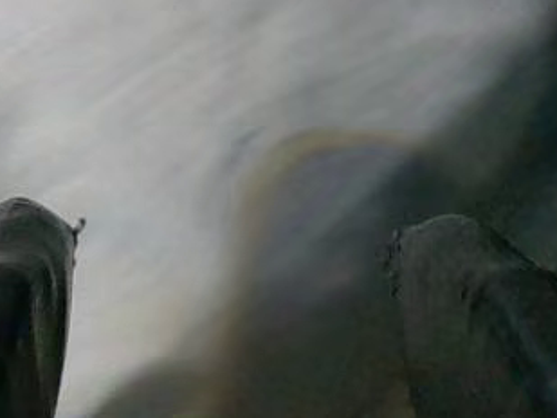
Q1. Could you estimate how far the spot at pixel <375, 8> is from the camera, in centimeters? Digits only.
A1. 25.1

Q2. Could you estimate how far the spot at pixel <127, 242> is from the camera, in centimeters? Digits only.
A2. 17.5

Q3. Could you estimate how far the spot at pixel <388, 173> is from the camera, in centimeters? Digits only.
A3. 21.0

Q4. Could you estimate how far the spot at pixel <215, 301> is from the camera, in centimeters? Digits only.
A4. 16.4

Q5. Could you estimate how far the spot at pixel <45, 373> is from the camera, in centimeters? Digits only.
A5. 7.8

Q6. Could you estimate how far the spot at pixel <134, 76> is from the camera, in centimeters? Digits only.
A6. 20.5

